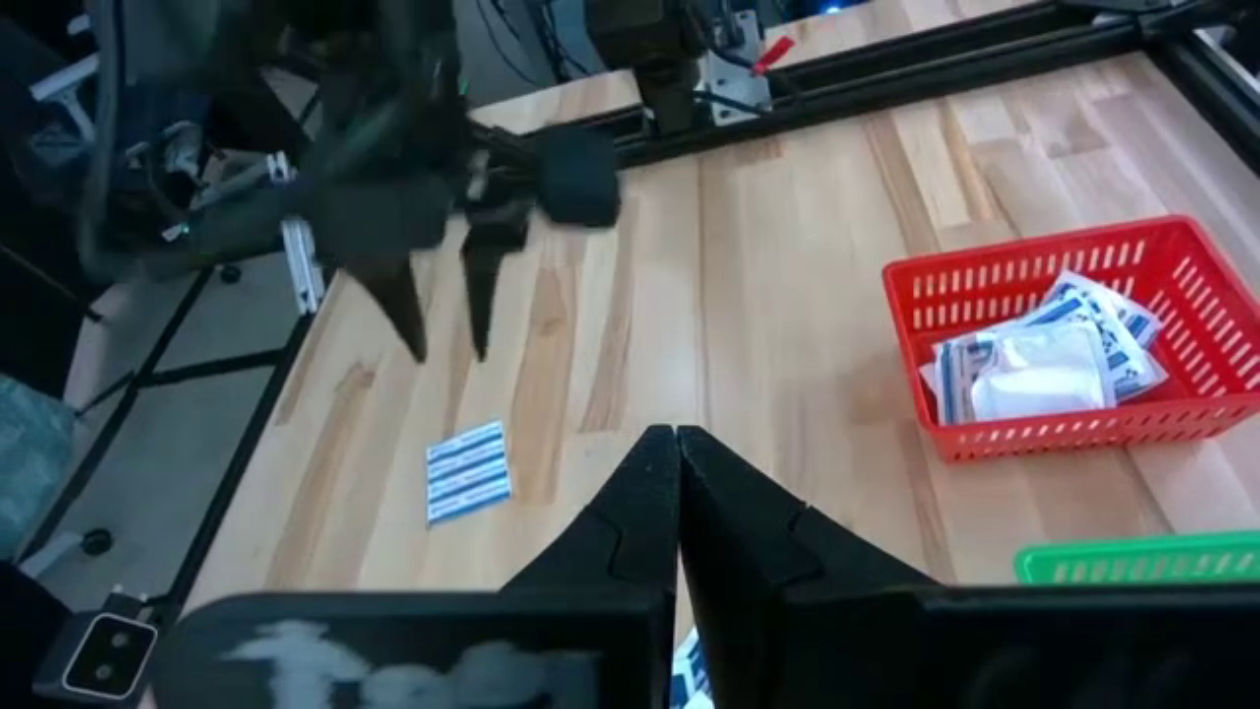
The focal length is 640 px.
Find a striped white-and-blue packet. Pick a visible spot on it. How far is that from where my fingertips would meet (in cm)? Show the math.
Where the fingertips would meet: at (687, 460), depth ≈ 10.9 cm
Striped white-and-blue packet: at (469, 479), depth ≈ 43.6 cm
Forward = object depth - fingertip depth = 43.6 - 10.9 = 32.7 cm
Right of the fingertips ≈ -11.6 cm
Down from the fingertips ≈ 6.9 cm
Total distance = sqrt(forward^2 + right^2 + down^2) = sqrt(32.7^2 + (-11.6)^2 + 6.9^2) = 35.4 cm
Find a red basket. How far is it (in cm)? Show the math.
Location: (959, 292)
Edge pixels: (1062, 235), (1095, 446)
Apparent size = sqrt((1095 - 1062)^2 + (446 - 235)^2) = 214 px
Actual size ≈ 11.3 cm
Distance from the camera = focal length * actual size / apparent size = 640 * 11.3 / 214 = 33.8 cm
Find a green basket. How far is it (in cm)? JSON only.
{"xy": [1196, 558], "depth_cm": 24.6}
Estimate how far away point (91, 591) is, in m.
1.633
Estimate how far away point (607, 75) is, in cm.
70.9
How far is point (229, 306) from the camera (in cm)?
230.8
